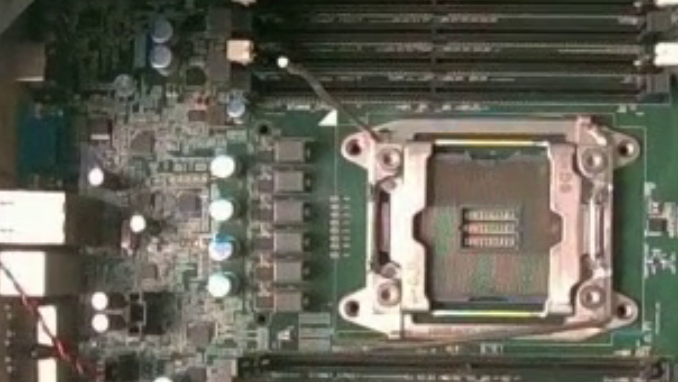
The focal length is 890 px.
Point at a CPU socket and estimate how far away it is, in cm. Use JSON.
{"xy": [492, 210], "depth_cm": 30.7}
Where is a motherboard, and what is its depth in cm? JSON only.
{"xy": [432, 257], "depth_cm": 30.7}
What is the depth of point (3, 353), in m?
0.294
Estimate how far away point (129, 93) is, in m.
0.313
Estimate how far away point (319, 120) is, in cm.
31.1
